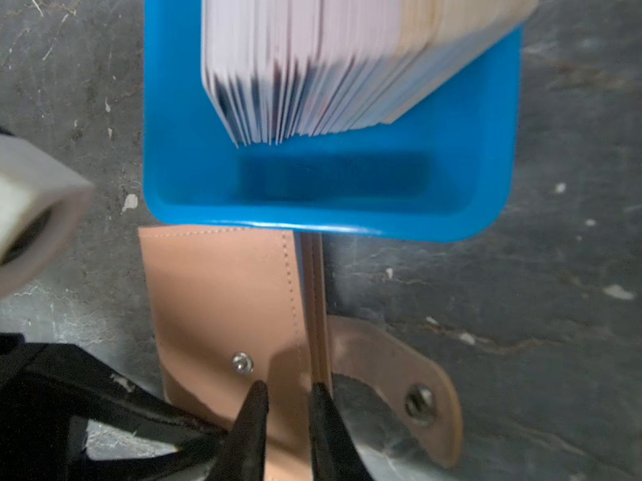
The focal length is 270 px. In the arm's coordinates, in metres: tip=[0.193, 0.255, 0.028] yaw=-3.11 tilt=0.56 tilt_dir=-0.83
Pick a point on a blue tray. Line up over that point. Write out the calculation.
Blue tray: pixel (414, 179)
Where the gripper would land: (297, 389)
Gap right in the image ~ 0.037 m
Gap up in the image ~ 0.071 m
Image right, in the arm's axes = (cos(yaw), sin(yaw)) = (cos(-3.11), sin(-3.11)) = (-1.000, -0.032)
Image up, in the arm's axes = (-sin(yaw), cos(yaw)) = (0.032, -1.000)
Move = gap right * image right + gap up * image up = 0.037 * (-1.000, -0.032) + 0.071 * (0.032, -1.000) = (-0.035, -0.072) m
Goal = tip + move = (0.193, 0.255) + (-0.035, -0.072) = (0.158, 0.183) m
Distance to move = sqrt((-0.035)**2 + (-0.072)**2) = 0.080 m
Lined up to begin with (within 0.02 m)? 0.080 >= 0.02, so no
